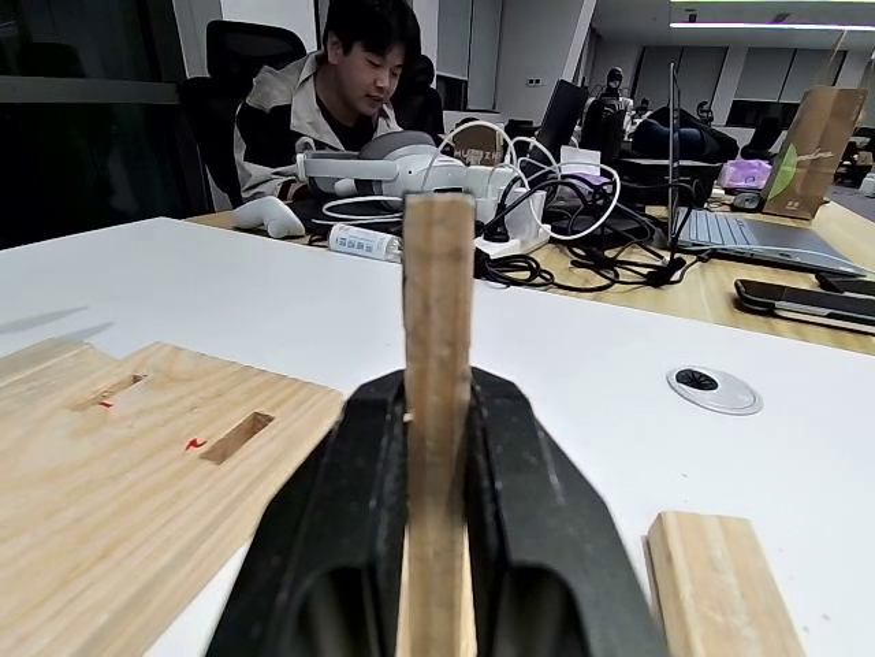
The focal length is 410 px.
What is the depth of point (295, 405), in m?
0.219
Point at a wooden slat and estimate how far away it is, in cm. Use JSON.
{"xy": [439, 219], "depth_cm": 7.4}
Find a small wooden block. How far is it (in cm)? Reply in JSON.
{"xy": [721, 605], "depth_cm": 14.3}
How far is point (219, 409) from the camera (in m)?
0.212
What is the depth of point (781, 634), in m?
0.134
